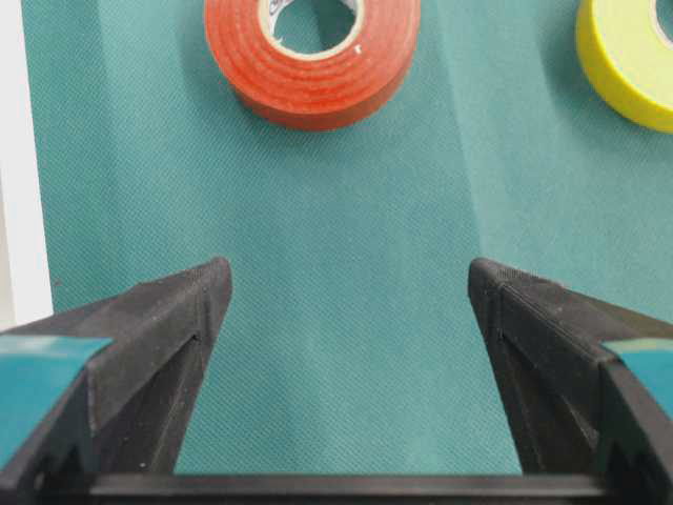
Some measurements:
> Which is closer to where the photo was taken from, the red-orange roll near (315,64) or the spot at (109,316)?
the spot at (109,316)
> Roughly how much farther back than the spot at (36,347) is the spot at (428,396)? Roughly is fine.
12 cm
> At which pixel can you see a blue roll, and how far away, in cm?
can't see any blue roll
